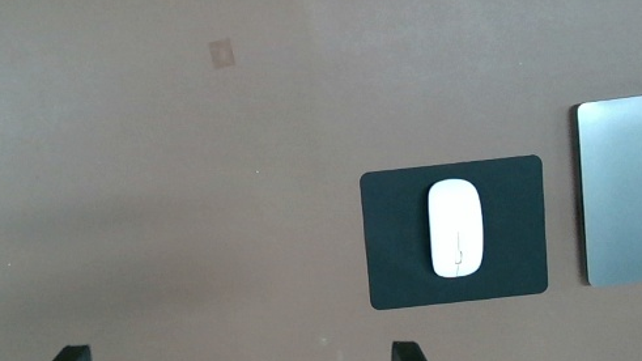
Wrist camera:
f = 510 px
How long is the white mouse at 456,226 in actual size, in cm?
Roughly 11.3 centimetres.
